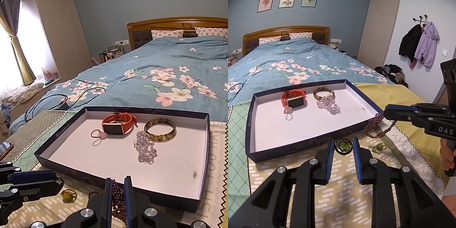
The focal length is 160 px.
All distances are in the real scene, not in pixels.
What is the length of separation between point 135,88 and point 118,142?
0.383 meters

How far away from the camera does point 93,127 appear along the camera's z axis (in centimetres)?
37.2

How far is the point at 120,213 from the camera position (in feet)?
0.343

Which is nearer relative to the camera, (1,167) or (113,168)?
(1,167)

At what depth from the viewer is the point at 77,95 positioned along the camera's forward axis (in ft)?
3.090

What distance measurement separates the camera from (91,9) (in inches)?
95.18

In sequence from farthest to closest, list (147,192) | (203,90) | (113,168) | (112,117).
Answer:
(203,90) → (112,117) → (113,168) → (147,192)

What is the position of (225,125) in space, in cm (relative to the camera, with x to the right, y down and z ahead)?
(21.5, 1.2, 25.3)

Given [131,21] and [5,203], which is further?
[131,21]

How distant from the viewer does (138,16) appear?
6.916 feet

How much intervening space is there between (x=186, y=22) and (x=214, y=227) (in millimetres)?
2272

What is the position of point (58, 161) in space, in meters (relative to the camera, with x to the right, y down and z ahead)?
(-0.111, 0.092, 0.292)

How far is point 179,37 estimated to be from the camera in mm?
1750

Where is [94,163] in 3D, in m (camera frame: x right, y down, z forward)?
(-0.035, 0.085, 0.265)

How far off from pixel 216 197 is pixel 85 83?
1086 millimetres

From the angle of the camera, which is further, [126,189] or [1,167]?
[1,167]

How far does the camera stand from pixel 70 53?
8.580 feet

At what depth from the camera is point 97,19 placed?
2483 mm

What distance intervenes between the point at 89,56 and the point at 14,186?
3112 millimetres

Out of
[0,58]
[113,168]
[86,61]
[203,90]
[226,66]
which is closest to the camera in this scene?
[113,168]

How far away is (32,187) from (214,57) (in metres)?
1.582

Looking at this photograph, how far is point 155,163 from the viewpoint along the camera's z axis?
0.231 m

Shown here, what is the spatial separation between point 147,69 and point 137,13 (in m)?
1.814
